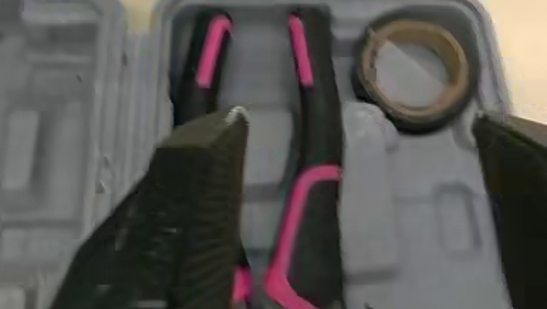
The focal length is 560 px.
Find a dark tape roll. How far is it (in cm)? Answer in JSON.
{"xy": [397, 29], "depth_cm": 20.1}
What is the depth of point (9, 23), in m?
0.190
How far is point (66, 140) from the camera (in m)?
0.174
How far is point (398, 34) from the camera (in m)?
0.202
